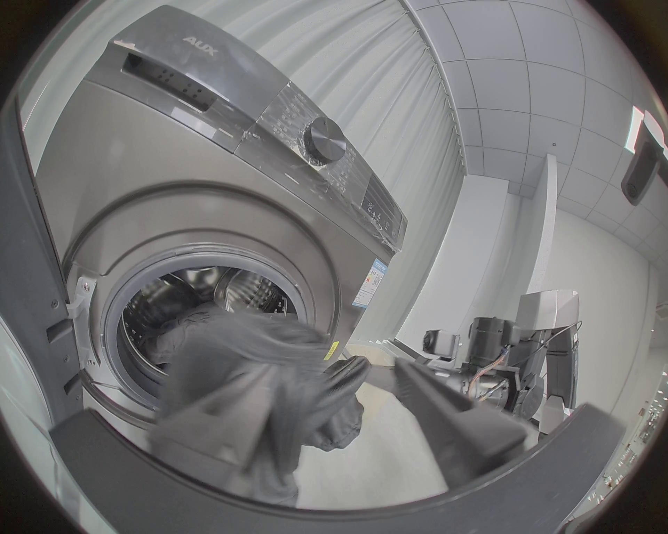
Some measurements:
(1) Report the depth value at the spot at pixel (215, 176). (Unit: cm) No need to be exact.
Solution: Around 15 cm.
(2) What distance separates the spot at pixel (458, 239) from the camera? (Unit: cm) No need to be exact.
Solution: Close to 221 cm.
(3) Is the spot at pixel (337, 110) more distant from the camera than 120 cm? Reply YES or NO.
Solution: NO.
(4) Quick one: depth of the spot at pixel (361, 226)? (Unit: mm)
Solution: It's 308 mm away.
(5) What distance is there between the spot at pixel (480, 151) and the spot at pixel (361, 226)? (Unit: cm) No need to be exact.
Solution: Roughly 285 cm in a straight line.
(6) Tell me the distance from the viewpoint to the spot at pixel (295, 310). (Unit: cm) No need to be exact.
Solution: 29 cm from the camera.
